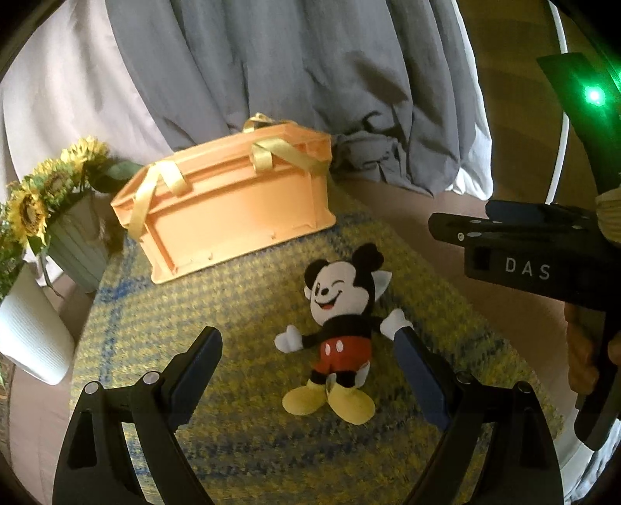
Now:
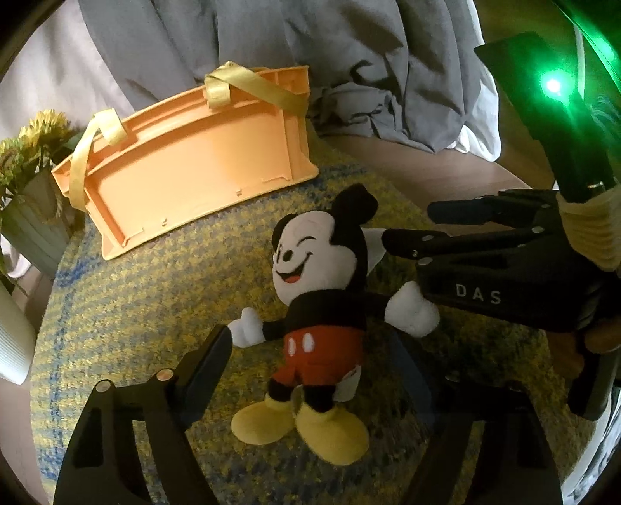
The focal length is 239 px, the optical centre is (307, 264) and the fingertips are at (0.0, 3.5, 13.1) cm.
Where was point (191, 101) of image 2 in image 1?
[239, 162]
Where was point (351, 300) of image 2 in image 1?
[364, 321]
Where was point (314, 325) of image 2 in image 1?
[343, 336]
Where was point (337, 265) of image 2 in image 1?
[357, 299]
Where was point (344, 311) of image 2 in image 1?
[360, 328]
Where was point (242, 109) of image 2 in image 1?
[280, 172]
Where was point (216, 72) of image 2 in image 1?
[260, 140]
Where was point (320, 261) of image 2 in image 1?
[347, 296]
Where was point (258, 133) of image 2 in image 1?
[290, 190]
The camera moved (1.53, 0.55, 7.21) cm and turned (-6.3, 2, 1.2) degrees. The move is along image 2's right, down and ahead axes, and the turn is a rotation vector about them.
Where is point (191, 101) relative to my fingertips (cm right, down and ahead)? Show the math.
Same point in image 1: (239, 162)
Lens distortion: too large to triangulate
Depth: about 15.4 cm
Right of the camera: about -10.1 cm
Down from the camera: about -14.2 cm
Offset = (right, down, depth) - fingertips = (-10.1, -14.2, 15.4) - (0.0, 3.5, 13.1) = (-10.1, -17.7, 2.3) cm
Is that point where the fingertips would close? no
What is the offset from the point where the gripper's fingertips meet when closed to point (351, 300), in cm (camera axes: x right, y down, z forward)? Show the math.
Same point in image 1: (364, 321)
Lens distortion: small
With the camera's turn undone = (364, 321) rotated by (6.3, -2, -1.2) degrees = (355, 292)
Shift in y = 292 - 300 = -8 px, too small to triangulate
Depth: about 11.5 cm
Right of the camera = (x - centre x) * depth / focal length = (351 - 307) * 11.5 / 239 = 2.1 cm
Down from the camera = (y - centre y) * depth / focal length = (300 - 264) * 11.5 / 239 = 1.7 cm
Offset = (right, down, depth) - fingertips = (2.1, 1.7, 11.5) - (0.0, 3.5, 13.1) = (2.1, -1.8, -1.6) cm
Is that point where the fingertips would close? no
